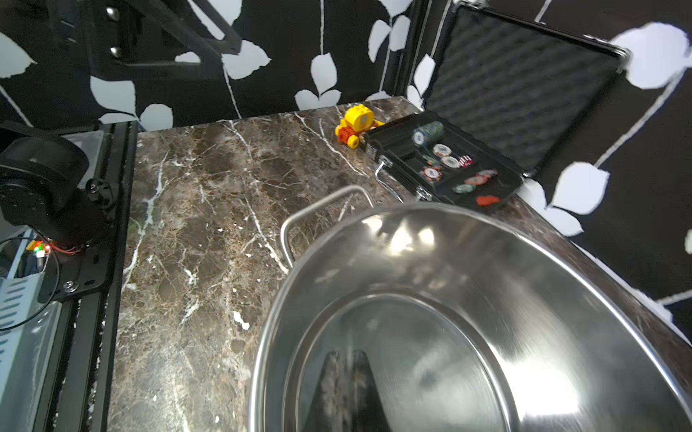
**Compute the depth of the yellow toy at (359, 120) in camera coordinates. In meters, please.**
0.536 m

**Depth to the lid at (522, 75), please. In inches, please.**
17.4 in

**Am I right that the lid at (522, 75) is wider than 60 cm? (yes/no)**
no

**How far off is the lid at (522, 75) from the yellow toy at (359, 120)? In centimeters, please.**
31.0 cm

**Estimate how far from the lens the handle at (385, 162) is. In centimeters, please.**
49.3 cm

